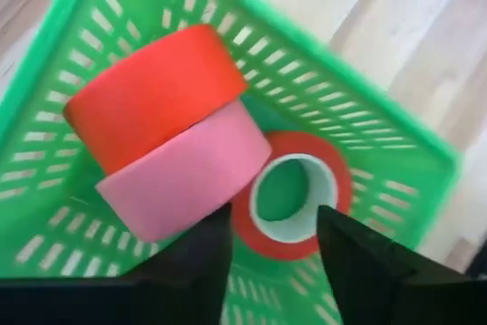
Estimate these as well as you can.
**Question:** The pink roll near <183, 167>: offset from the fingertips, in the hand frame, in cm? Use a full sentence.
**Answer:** The hand-frame displacement from the fingertips to the pink roll near <183, 167> is 3.0 cm left, 2.4 cm up and 1.3 cm back.

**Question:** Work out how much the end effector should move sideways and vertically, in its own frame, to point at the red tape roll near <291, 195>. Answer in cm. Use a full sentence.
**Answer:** It's 1.5 cm right and 2.1 cm down in the gripper's frame.

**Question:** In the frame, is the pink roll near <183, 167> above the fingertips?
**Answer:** Yes.

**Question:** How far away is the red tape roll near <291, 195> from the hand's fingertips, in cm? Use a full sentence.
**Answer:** The red tape roll near <291, 195> lies roughly 6.6 cm from the fingertips.

